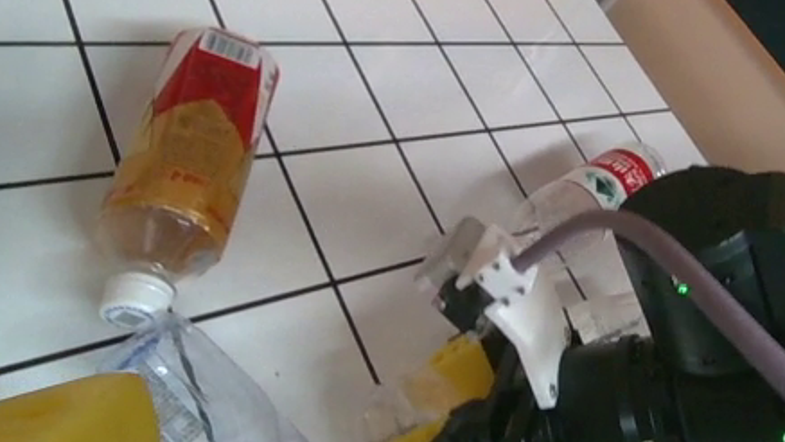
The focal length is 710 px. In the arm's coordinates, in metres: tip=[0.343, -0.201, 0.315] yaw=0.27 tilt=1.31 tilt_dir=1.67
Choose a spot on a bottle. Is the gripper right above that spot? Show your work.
Bottle: at (176, 191)
Where the gripper would land: below the picture
Gap right in the picture ~ -0.046 m
Gap up in the picture ~ 0.196 m
Picture right, in the arm's axes = (cos(yaw), sin(yaw)) = (cos(0.27), sin(0.27)) = (0.964, 0.267)
Picture up, in the arm's axes = (-sin(yaw), cos(yaw)) = (-0.267, 0.964)
Move = gap right * picture right + gap up * picture up = -0.046 * (0.964, 0.267) + 0.196 * (-0.267, 0.964) = (-0.097, 0.177) m
New position = tip + move = (0.343, -0.201) + (-0.097, 0.177) = (0.246, -0.024) m
Length of the move = sqrt((-0.097)**2 + 0.177**2) = 0.202 m
Lined up (within 0.02 m)? 0.202 >= 0.02, so no
